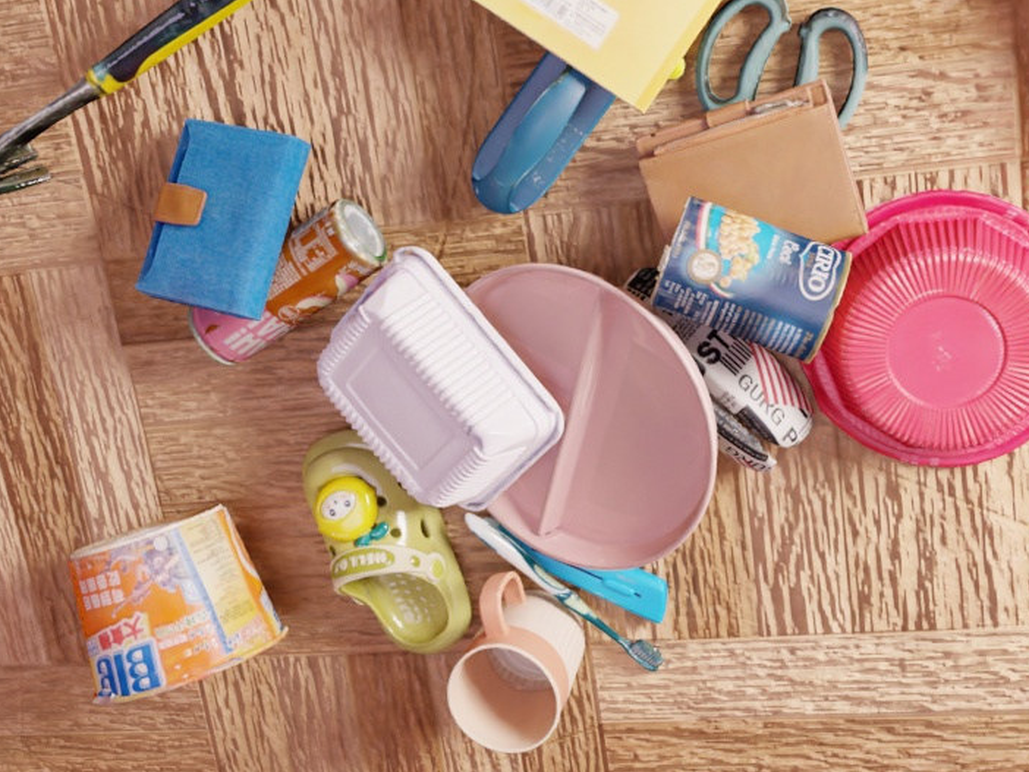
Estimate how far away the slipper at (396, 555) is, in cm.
100.2
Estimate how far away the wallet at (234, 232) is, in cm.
94.3
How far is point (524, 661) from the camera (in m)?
0.946
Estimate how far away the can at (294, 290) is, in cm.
96.7
